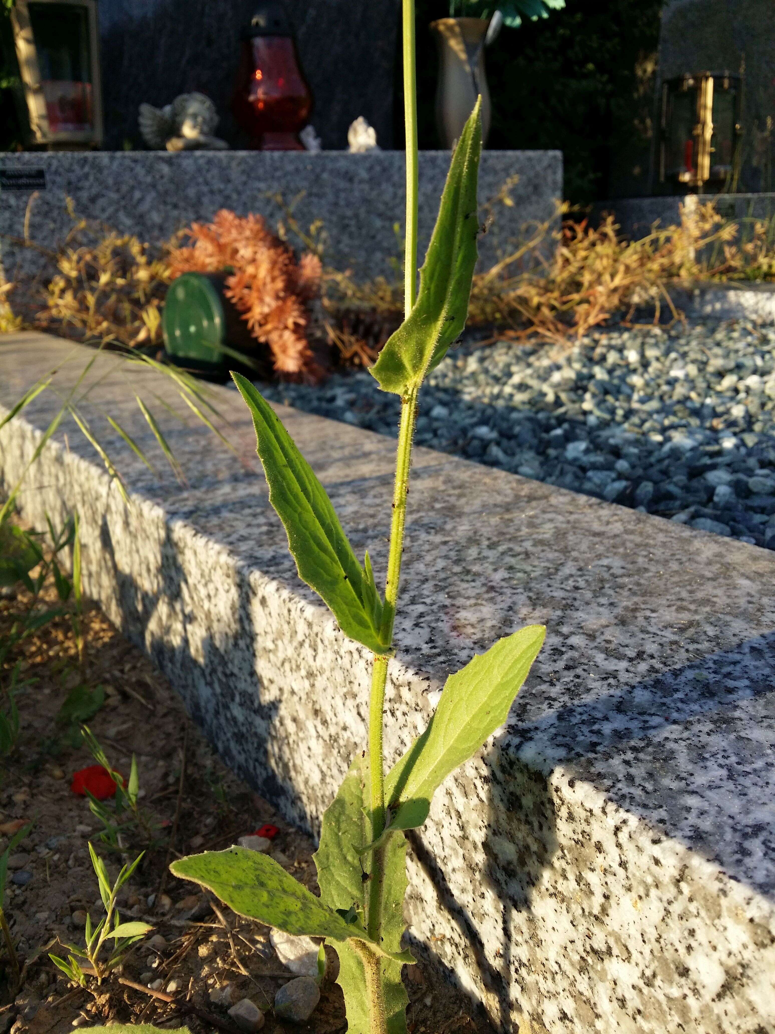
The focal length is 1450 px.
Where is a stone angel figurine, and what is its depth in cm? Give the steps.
Location: (181, 124)
Opposite edges: (139, 124), (216, 125)
Apparent size = √((216 - 139)² + (125 - 124)²) = 77 px
True size ≈ 11.8 cm
Distance = focal length × true size / apparent size = 1450 × 11.8 / 77 = 222.2 cm
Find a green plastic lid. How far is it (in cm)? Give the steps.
Location: (193, 319)
Opposite edges: (188, 273), (198, 362)
Apparent size = √((198 - 188)² + (362 - 273)²) = 90 px
True size ≈ 10.8 cm
Distance = focal length × true size / apparent size = 1450 × 10.8 / 90 = 174.0 cm
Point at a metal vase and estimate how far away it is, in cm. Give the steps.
Location: (461, 76)
Opposite edges: (450, 148), (462, 18)
Apparent size = √((462 - 450)² + (148 - 18)²) = 131 px
True size ≈ 21.8 cm
Distance = focal length × true size / apparent size = 1450 × 21.8 / 131 = 241.3 cm
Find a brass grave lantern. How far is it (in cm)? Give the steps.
Location: (701, 130)
Opposite edges: (695, 189), (706, 73)
Apparent size = √((706 - 695)² + (189 - 73)²) = 117 px
True size ≈ 22.1 cm
Distance = focal length × true size / apparent size = 1450 × 22.1 / 117 = 273.9 cm
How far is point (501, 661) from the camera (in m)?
0.92
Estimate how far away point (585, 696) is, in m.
0.96
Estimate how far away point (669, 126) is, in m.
2.77
